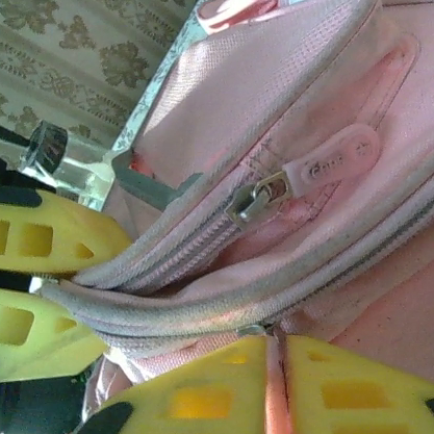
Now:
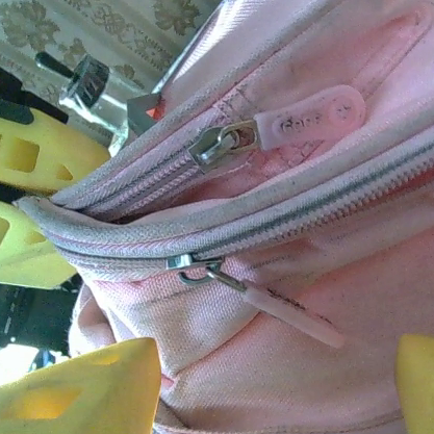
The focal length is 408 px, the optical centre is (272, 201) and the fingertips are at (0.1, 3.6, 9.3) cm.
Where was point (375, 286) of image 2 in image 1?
[416, 306]
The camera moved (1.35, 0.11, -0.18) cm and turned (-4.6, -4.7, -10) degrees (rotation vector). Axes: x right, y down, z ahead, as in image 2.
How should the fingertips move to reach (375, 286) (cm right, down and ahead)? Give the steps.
Same point in image 1: (416, 306)
Lens distortion: small
Corrected for the turn = (416, 306) rotated by (4.6, 4.7, 10) degrees = (433, 301)
Shift in x = 433 - 375 = 58 px
Pixels from centre = 433 - 272 = 161 px
Depth = (focal length * move right - pixels from centre * move ahead) / shift = (408 * 1.35 - 161 * (-0.18)) / 58 = (550.8 - (-28.98)) / 58 = 579.78 / 58 = 10.0 cm
Right of the camera = (x - centre x) * depth / focal length = (375 - 272) * 10.0 / 408 = 2.5 cm
Down from the camera = (y - centre y) * depth / focal length = (286 - 201) * 10.0 / 408 = 2.1 cm
Offset = (right, down, depth) - fingertips = (2.5, 2.1, 10.0) - (0.1, 3.6, 9.3) = (2.4, -1.5, 0.7) cm
Would closing now pinch that exact spot? maybe
